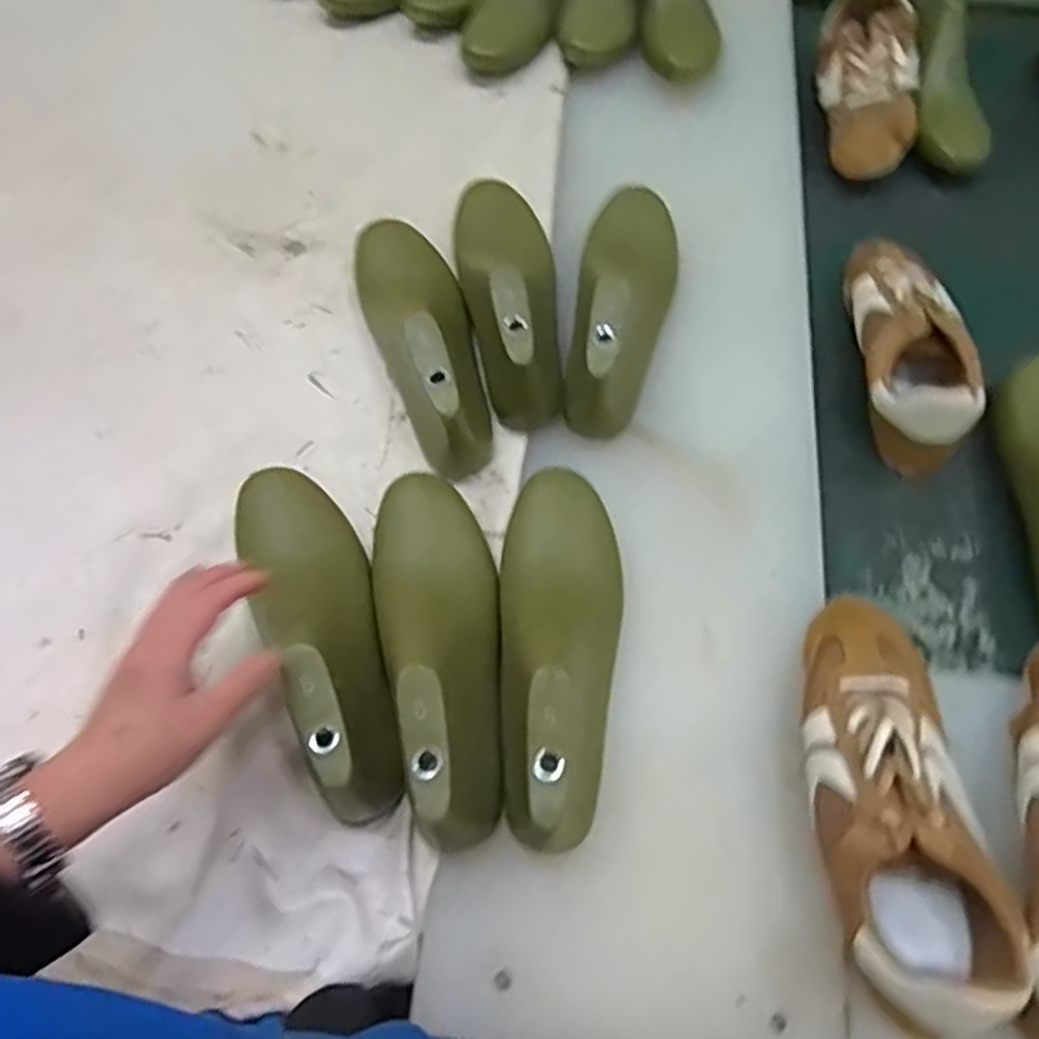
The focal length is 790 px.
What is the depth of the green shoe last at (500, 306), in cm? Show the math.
Endpoints: (483, 179), (545, 425)
Real size ≈ 20.7 cm
Size in the image = √((545 - 483)² + (425 - 179)²) = 254 px
Distance = focal length · real size / size in the image = 790 · 20.7 / 254 = 64.4 cm
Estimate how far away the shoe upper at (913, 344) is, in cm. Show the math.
Endpoints: (881, 239), (932, 472)
Real size ≈ 20.6 cm
Size in the image = √((932 - 881)² + (472 - 239)²) = 239 px
Distance = focal length · real size / size in the image = 790 · 20.6 / 239 = 68.1 cm
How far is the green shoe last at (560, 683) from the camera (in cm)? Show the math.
Endpoints: (558, 466), (558, 852)
Real size ≈ 24.3 cm
Size in the image = 852 - 466 = 386 px
Distance = focal length · real size / size in the image = 790 · 24.3 / 386 = 49.7 cm
